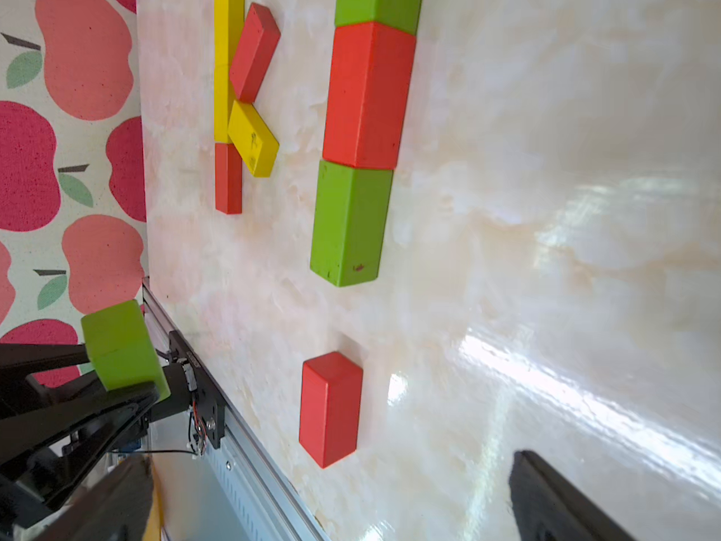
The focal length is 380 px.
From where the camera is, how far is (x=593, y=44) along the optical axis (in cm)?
13.4

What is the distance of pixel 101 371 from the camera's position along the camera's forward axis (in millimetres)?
181

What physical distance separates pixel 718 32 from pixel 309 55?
0.201 m

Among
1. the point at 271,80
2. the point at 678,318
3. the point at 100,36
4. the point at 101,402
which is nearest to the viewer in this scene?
the point at 678,318

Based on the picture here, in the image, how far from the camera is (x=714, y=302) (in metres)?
0.122

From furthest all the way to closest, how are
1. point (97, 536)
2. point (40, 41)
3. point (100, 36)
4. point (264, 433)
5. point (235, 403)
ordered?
point (100, 36), point (40, 41), point (235, 403), point (264, 433), point (97, 536)

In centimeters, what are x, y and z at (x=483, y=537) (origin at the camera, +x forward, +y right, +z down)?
(19.1, 5.8, 12.0)

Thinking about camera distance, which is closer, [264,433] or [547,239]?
[547,239]

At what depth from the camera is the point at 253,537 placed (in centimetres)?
40.7

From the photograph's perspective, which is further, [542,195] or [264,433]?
[264,433]

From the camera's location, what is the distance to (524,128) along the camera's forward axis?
0.153 m

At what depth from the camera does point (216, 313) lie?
0.418 m

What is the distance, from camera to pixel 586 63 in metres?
0.136

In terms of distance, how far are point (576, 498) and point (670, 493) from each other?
81 millimetres

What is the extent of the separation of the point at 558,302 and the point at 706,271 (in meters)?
0.042

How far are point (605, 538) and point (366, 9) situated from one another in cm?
18.2

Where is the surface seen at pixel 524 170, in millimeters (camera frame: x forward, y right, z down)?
(155, 64, -37)

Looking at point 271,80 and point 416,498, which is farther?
point 271,80

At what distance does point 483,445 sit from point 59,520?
16.7 cm

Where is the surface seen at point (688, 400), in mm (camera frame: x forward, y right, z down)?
(129, 102, 38)

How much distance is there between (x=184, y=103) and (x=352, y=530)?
0.439 m

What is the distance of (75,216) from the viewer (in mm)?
609

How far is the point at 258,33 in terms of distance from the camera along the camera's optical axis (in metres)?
0.261
